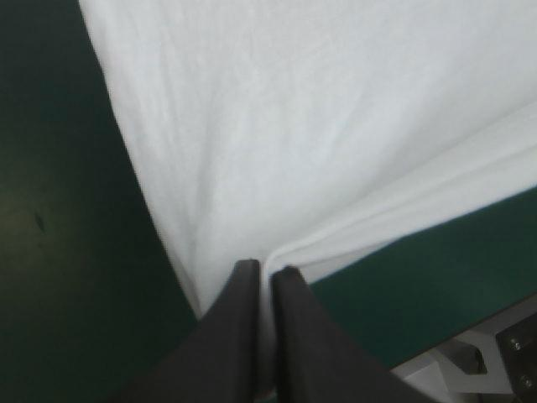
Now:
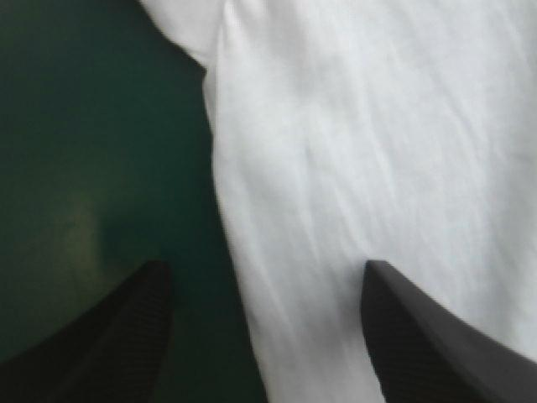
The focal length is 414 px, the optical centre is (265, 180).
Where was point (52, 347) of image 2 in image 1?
on the gripper
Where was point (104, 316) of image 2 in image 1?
on the gripper
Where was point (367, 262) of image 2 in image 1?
on the gripper
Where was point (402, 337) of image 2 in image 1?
on the gripper
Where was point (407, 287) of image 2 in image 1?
on the gripper
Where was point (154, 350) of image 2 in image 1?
on the gripper
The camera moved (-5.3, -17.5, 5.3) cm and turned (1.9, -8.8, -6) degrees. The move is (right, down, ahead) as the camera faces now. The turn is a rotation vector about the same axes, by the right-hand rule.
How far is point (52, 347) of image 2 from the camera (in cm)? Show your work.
In image 1: it moves with the camera, so can't triangulate
Estimated depth ≈ 7.5 cm
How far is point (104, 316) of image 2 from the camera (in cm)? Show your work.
In image 1: it moves with the camera, so can't triangulate
Estimated depth ≈ 8.6 cm
